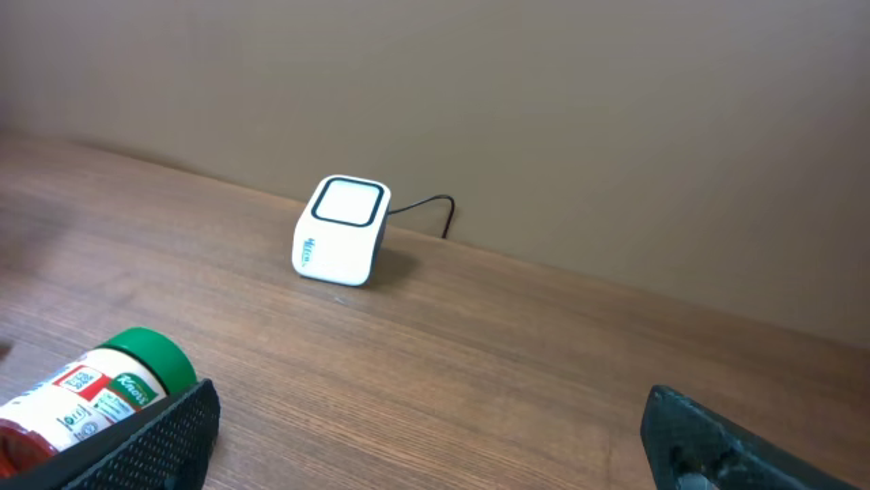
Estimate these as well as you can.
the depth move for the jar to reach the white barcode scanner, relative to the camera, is farther
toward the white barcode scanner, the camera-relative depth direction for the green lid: farther
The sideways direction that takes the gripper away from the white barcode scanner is right.
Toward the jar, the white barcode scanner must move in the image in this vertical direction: down.
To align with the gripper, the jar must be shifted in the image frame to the right.
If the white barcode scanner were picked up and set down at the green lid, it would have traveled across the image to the left.
